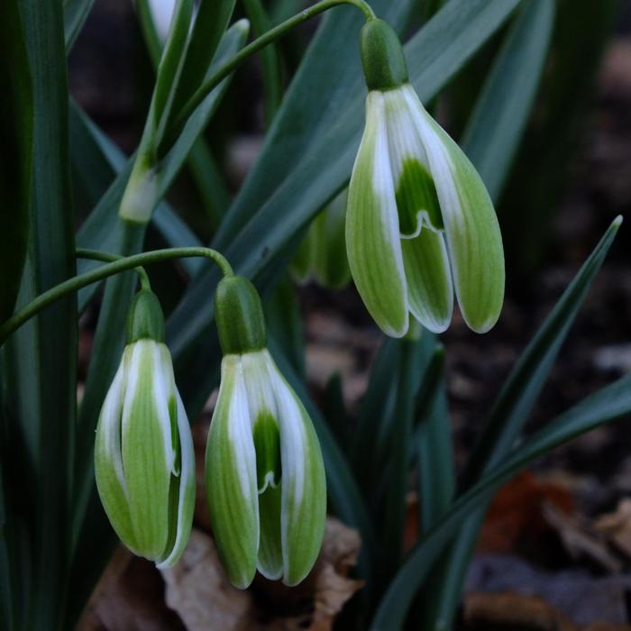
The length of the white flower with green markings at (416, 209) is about 3.0 centimetres.
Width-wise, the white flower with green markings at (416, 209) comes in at 1.4 centimetres.
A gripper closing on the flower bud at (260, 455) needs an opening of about 1.1 centimetres.
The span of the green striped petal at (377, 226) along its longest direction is 2.3 centimetres.
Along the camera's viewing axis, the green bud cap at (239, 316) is 15.3 centimetres out.
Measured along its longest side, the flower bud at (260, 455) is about 3.0 centimetres.
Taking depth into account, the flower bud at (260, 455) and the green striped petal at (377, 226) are 2.6 centimetres apart.
